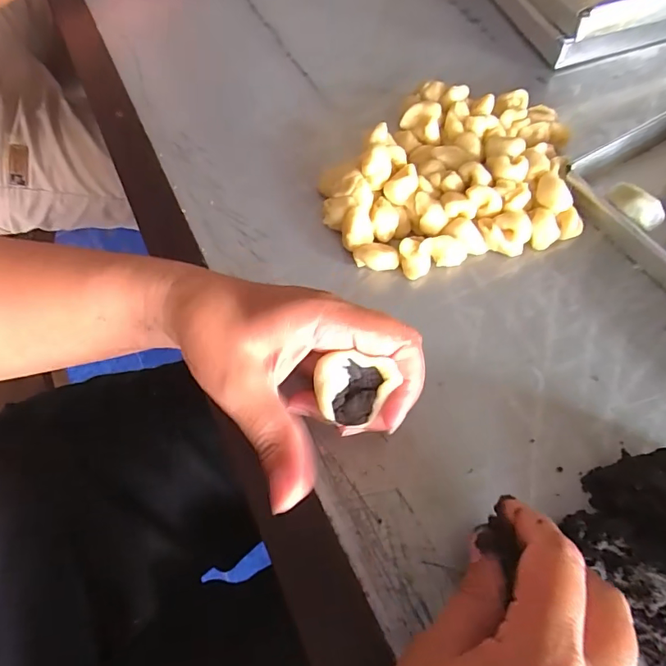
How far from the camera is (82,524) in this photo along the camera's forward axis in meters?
0.352

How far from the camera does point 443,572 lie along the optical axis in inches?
9.43

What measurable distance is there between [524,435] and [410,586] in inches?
4.22

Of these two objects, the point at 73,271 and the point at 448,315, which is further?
the point at 448,315

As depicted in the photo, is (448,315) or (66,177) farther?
(66,177)

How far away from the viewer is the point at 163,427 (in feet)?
1.292

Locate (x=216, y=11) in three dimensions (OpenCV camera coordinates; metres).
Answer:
(-0.124, -0.343, 0.490)

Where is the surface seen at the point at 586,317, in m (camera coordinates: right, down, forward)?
(0.169, -0.010, 0.305)

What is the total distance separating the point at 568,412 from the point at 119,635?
1.148 ft

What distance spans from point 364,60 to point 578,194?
9.57 inches

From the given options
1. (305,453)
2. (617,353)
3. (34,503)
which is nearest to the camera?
(305,453)

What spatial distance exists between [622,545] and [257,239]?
288mm

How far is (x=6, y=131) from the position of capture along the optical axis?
22.88 inches

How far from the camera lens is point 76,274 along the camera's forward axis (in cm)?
25.5

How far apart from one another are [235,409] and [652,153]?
0.375 m

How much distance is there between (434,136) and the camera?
0.358 m

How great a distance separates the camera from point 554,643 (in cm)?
15.2

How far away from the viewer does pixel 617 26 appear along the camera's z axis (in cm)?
38.1

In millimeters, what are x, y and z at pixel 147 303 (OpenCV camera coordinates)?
(-98, -15, 242)

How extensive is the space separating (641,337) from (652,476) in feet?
0.346

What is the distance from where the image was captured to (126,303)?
0.809 feet

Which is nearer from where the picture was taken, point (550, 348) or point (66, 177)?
point (550, 348)

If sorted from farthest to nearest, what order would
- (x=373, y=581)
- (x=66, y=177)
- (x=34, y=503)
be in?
(x=66, y=177)
(x=34, y=503)
(x=373, y=581)
